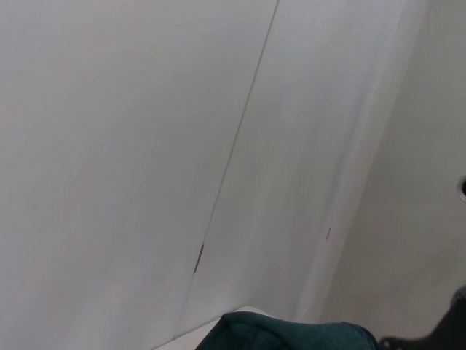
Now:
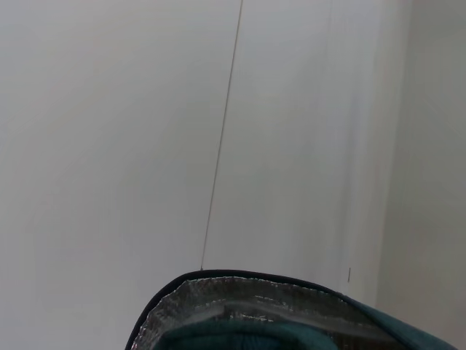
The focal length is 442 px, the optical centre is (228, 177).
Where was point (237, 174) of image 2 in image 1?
[251, 152]
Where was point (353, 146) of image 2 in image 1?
[359, 111]
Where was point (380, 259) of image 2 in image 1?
[353, 217]
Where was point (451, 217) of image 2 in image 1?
[432, 189]
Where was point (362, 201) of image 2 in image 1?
[353, 166]
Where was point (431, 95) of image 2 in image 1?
[442, 60]
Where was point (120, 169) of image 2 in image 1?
[137, 160]
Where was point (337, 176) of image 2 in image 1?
[339, 143]
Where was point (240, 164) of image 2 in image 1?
[256, 141]
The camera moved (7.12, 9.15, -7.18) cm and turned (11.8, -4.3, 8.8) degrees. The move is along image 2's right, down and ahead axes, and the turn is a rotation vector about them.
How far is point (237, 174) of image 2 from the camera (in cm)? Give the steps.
In image 1: (251, 152)
Lens distortion: small
Without the rotation = (251, 152) rotated by (-11.8, 4.3, -8.8) degrees = (288, 237)
Disparity in y = 237 - 174 = 63 px
Pixels from centre = 237 - 177 = 60 px
Depth = (focal length * move down - pixels from centre * move ahead) / disparity = (442 * 9.15 - 60 * (-7.18)) / 63 = (4044.3 - (-430.8)) / 63 = 4475.1 / 63 = 71.0 cm
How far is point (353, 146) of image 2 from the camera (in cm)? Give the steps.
In image 1: (359, 111)
Lens distortion: small
Without the rotation = (359, 111) rotated by (-11.8, 4.3, -8.8) degrees = (389, 180)
Disparity in x = 389 - 353 = 36 px
Pixels from centre = 389 - 228 = 161 px
Depth = (focal length * move right - pixels from centre * move ahead) / disparity = (442 * 7.12 - 161 * (-7.18)) / 36 = (3147.04 - (-1155.98)) / 36 = 4303.02 / 36 = 119.5 cm
